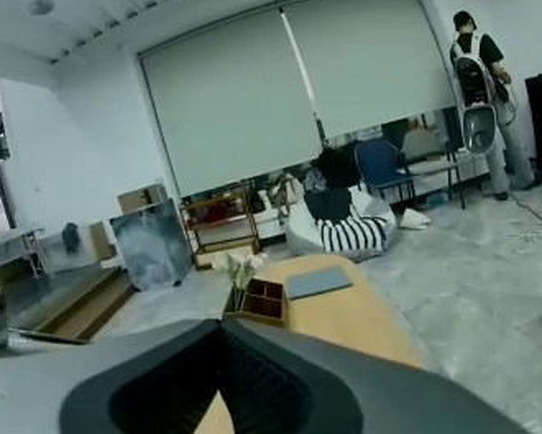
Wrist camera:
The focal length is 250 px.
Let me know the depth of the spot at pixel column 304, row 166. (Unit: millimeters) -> Roughly 2604 mm.
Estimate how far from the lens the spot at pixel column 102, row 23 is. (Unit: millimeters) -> Roughly 1787 mm.
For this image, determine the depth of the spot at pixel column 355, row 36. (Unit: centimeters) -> Roughly 225.9 cm.
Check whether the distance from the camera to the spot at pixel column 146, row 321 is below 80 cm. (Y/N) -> N.
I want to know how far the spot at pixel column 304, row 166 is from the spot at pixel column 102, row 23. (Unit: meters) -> Roughly 2.684 m.
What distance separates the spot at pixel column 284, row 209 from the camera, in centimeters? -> Roughly 248.2 cm.
